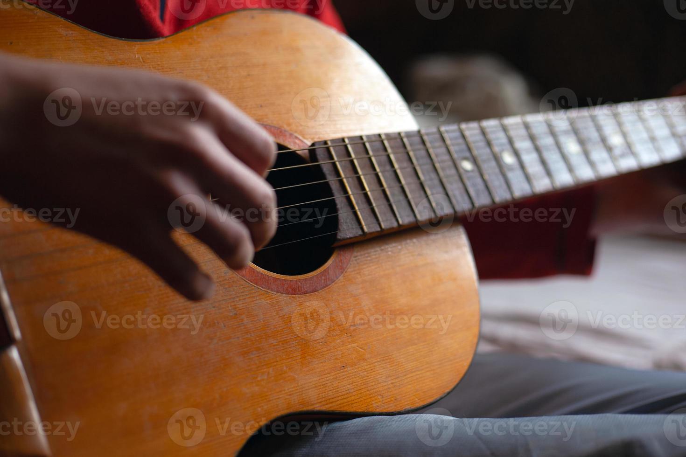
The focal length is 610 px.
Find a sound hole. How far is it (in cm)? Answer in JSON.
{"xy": [299, 218], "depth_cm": 35.5}
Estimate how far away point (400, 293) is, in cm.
36.6
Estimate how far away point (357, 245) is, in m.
0.365
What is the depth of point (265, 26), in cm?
39.8
